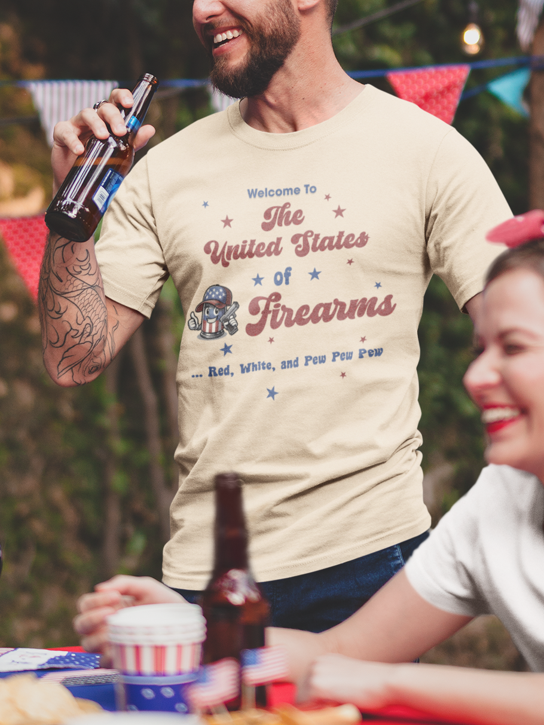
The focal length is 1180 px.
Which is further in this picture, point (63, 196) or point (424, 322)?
point (424, 322)

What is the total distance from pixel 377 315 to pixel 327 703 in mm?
891

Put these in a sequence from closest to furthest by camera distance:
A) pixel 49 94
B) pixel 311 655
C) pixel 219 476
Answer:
pixel 219 476, pixel 311 655, pixel 49 94

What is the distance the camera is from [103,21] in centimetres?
504

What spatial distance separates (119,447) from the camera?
502 cm

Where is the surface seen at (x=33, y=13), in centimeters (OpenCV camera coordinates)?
(-99, -144, 486)

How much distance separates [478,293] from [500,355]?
65cm

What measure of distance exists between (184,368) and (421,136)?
630 mm

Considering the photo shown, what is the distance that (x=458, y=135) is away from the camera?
2250mm

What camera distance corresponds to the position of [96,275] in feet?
7.22

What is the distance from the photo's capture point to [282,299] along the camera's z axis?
2168 millimetres

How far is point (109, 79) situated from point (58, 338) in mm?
3046

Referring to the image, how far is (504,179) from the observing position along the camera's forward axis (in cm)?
590

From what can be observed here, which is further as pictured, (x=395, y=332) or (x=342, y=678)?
(x=395, y=332)

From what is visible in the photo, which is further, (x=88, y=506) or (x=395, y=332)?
(x=88, y=506)

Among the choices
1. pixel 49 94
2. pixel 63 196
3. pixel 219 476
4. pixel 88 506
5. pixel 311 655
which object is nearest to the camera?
pixel 219 476

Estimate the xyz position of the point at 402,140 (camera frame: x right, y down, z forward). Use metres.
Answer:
(0.25, -0.42, 2.22)

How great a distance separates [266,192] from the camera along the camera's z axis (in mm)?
2239

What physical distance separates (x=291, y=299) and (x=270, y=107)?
0.41 meters

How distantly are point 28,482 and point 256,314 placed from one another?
287 cm

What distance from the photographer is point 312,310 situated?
2.16 m

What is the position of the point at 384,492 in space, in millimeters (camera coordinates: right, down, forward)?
(203, 235, 2129)

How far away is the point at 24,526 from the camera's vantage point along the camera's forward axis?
480 cm
